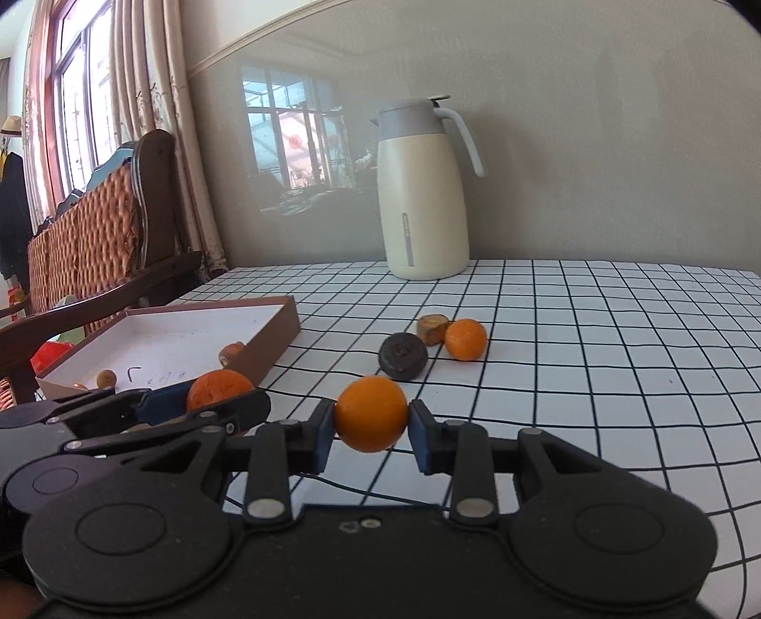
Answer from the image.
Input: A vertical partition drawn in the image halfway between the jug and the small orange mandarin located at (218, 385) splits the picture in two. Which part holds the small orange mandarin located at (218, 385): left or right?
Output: Left
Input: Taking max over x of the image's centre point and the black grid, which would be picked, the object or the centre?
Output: The object
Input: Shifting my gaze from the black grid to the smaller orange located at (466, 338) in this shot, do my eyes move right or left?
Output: Left
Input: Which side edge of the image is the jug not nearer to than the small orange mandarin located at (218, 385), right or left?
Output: Left
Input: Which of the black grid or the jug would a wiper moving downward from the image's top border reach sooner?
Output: The jug
